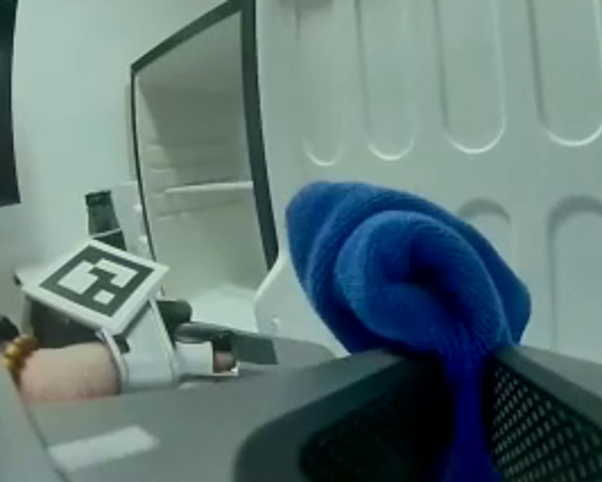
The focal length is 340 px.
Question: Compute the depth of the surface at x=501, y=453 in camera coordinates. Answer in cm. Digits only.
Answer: 8.9

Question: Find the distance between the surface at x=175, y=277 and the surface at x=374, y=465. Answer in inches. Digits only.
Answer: 25.5

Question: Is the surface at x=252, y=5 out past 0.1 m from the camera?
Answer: Yep.

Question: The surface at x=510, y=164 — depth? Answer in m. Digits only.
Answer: 0.164

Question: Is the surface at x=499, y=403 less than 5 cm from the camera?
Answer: Nope.

